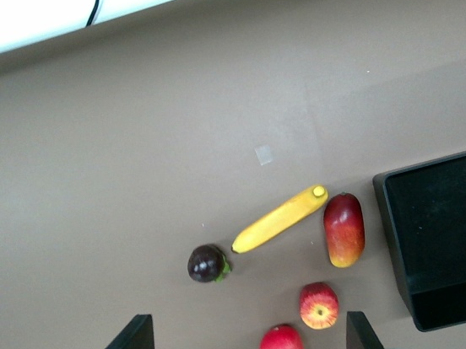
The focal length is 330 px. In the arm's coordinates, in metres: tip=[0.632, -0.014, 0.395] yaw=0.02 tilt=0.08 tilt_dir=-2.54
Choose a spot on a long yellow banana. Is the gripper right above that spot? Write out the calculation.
Long yellow banana: pixel (310, 199)
Where the gripper would land: (281, 204)
Error right in the picture: about 0.045 m
Error up in the picture: about 0.011 m
Picture right, in the arm's axes = (cos(yaw), sin(yaw)) = (cos(0.02), sin(0.02)) = (1.000, 0.020)
Picture up, in the arm's axes = (-sin(yaw), cos(yaw)) = (-0.020, 1.000)
Move = error right * picture right + error up * picture up = 0.045 * (1.000, 0.020) + 0.011 * (-0.020, 1.000) = (0.045, 0.012) m
Goal = tip + move = (0.632, -0.014) + (0.045, 0.012) = (0.677, -0.002) m
Length of the move = sqrt(0.045^2 + 0.012^2) = 0.047 m
Lined up (within 0.02 m)? 0.047 >= 0.02, so no
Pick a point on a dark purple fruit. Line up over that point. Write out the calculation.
Dark purple fruit: pixel (207, 264)
Where the gripper would land: (281, 204)
Error right in the picture: about -0.121 m
Error up in the picture: about -0.092 m
Picture right, in the arm's axes = (cos(yaw), sin(yaw)) = (cos(0.02), sin(0.02)) = (1.000, 0.020)
Picture up, in the arm's axes = (-sin(yaw), cos(yaw)) = (-0.020, 1.000)
Move = error right * picture right + error up * picture up = -0.121 * (1.000, 0.020) + (-0.092) * (-0.020, 1.000) = (-0.119, -0.094) m
Goal = tip + move = (0.632, -0.014) + (-0.119, -0.094) = (0.513, -0.108) m
Length of the move = sqrt((-0.119)^2 + (-0.094)^2) = 0.152 m
Lined up already (within 0.02 m)? 0.152 >= 0.02, so no
